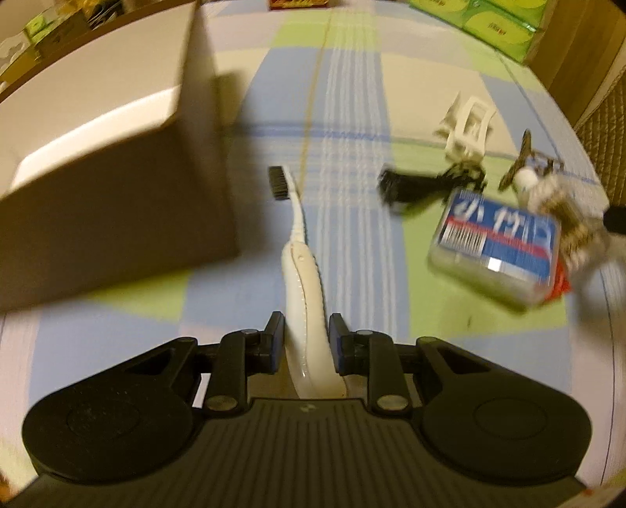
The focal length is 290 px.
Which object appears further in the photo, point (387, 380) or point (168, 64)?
point (168, 64)

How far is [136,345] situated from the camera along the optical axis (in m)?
0.157

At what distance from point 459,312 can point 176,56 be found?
0.715ft

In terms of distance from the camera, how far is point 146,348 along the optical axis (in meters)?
0.157

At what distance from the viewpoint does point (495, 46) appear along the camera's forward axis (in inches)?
13.28

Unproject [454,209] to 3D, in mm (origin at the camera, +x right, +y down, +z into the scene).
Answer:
(92, -24, 165)

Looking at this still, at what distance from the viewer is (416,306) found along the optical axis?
16.9 cm

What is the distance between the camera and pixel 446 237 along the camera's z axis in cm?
15.6

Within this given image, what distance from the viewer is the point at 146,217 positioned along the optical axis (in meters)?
0.125

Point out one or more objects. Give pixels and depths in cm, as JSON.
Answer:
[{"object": "white electric toothbrush", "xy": [303, 281], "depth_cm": 15.6}]

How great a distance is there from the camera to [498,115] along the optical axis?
0.845 ft

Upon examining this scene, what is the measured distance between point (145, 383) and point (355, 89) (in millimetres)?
300

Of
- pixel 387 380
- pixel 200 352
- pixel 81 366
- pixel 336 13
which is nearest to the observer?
pixel 387 380

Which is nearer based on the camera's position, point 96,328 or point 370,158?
point 96,328

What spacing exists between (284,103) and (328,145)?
0.071 metres

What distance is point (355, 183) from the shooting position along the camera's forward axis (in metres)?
0.212

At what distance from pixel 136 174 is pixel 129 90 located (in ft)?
0.138

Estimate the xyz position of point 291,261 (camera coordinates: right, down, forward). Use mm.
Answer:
(-9, 7, 170)
